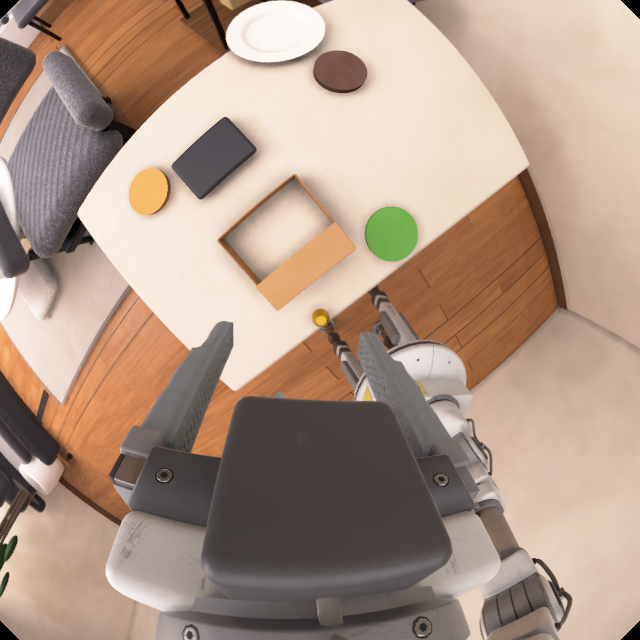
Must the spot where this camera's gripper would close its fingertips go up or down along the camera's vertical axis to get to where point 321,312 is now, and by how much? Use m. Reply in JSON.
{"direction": "up", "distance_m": 0.027}

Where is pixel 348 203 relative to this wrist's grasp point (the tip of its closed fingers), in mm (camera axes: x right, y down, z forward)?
(68, -230, 294)

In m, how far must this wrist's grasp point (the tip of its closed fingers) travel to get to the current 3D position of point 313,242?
0.30

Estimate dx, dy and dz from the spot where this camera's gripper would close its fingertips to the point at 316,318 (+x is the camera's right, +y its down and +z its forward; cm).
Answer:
(0.8, -1.5, 35.0)

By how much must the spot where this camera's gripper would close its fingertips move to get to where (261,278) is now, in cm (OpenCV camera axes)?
(-9.8, -9.2, 33.2)

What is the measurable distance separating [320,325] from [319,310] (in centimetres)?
3.0

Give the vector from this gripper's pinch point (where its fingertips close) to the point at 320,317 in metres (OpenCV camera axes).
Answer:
(0.016, -0.017, 0.349)

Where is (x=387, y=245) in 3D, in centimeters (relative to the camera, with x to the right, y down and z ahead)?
(13.1, -14.4, 48.8)

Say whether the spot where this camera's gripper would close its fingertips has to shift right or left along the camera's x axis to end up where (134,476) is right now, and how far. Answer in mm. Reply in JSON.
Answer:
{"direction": "left", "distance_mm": 35}

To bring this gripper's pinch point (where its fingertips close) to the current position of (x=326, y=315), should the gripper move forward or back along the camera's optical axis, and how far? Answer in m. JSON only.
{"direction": "forward", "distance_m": 0.354}

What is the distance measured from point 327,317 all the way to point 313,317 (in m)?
0.03

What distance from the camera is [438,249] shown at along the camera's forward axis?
1333 mm

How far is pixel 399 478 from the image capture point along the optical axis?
0.108 ft

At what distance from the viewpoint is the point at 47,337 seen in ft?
4.15

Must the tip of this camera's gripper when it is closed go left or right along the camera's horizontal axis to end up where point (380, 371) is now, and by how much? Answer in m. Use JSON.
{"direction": "right", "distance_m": 0.045}

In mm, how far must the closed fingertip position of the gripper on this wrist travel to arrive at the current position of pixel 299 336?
386

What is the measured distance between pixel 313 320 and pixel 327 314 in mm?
30

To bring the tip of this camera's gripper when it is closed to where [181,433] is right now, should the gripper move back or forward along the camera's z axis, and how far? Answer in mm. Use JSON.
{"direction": "back", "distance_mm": 93}

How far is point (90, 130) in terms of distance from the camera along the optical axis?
0.55 meters

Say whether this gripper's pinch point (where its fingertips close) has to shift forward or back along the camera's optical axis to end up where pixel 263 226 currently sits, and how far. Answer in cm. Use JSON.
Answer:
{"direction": "forward", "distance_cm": 29.6}
